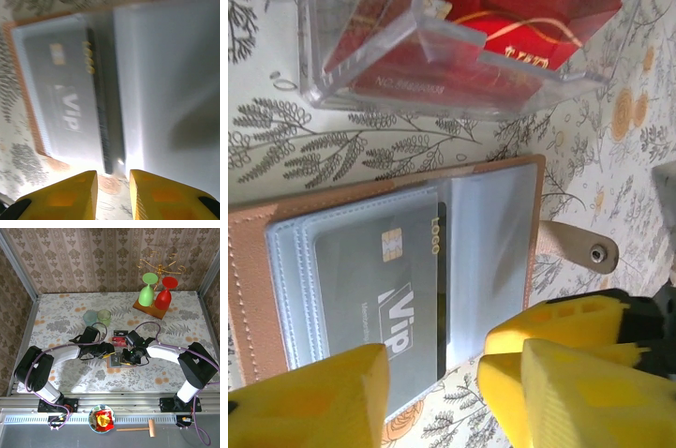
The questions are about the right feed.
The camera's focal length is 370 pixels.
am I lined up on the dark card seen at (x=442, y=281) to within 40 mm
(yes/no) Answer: Yes.
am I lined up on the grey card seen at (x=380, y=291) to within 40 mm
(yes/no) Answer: Yes.
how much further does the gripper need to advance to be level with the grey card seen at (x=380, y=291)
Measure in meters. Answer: Looks like 0.037 m.
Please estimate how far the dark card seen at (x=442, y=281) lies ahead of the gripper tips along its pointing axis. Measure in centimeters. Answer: 5.9 cm in the pointing direction.
